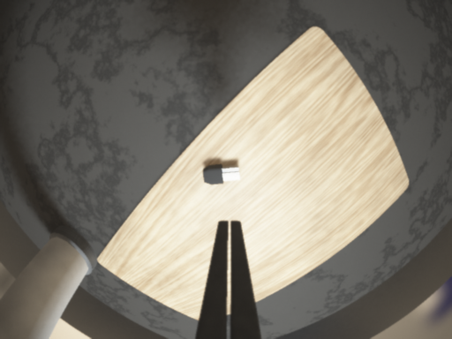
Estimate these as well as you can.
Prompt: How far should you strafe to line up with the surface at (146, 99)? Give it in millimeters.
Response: 75 millimeters left.

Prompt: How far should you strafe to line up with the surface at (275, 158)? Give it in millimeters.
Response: 43 millimeters right.

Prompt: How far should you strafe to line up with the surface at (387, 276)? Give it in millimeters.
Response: 318 millimeters right.

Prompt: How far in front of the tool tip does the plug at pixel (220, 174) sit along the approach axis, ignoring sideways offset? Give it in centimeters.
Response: Approximately 7.7 centimeters.

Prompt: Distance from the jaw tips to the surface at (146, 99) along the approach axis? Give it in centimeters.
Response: Approximately 9.2 centimeters.

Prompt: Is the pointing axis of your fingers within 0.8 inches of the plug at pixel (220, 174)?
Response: Yes.

